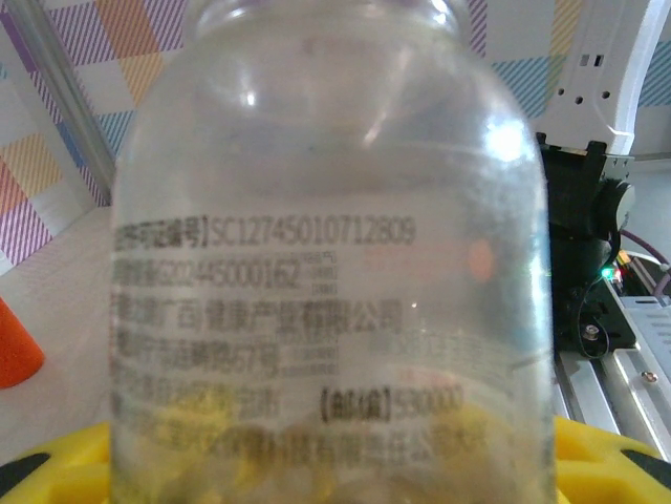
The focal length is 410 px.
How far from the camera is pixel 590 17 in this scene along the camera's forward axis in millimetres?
309

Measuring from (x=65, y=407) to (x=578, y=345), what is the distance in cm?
47.4

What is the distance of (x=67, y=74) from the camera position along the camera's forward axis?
2.413 ft

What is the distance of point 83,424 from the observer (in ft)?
1.22

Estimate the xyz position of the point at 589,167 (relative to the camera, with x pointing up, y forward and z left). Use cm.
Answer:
(6.8, 32.3, -20.6)

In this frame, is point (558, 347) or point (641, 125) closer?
point (558, 347)

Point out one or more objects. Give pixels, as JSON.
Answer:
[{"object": "clear glass bottle", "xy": [329, 261]}]

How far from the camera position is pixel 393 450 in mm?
51

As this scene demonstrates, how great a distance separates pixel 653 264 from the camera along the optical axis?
1.395ft

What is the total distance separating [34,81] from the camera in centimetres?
71.2

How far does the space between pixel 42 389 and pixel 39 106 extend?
0.55m

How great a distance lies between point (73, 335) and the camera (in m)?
0.48

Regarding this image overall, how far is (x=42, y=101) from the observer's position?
2.385ft

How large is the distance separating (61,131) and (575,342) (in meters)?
0.88

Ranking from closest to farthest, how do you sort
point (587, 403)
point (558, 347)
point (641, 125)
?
point (587, 403) → point (558, 347) → point (641, 125)

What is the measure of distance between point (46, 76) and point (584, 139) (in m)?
0.84

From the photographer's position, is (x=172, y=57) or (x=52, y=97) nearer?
(x=172, y=57)

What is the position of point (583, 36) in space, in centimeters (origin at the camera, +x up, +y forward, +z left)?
(16.7, 31.4, -19.6)
